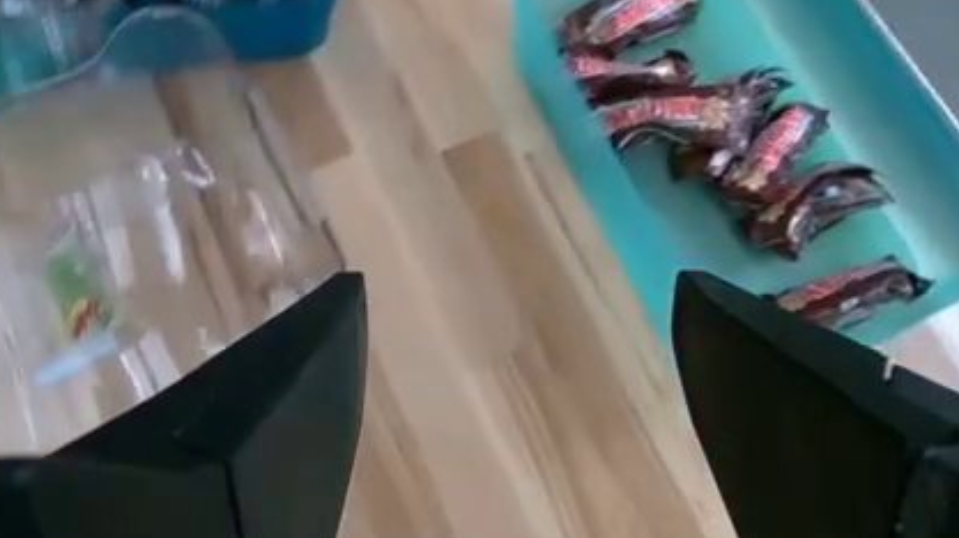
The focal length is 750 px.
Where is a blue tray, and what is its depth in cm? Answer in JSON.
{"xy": [785, 17], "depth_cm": 47.3}
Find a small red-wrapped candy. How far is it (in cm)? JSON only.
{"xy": [838, 189], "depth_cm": 41.1}
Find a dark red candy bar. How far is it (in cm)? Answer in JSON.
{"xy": [654, 3], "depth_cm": 44.9}
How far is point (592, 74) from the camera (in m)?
0.425
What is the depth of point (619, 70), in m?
0.426
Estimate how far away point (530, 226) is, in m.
0.420
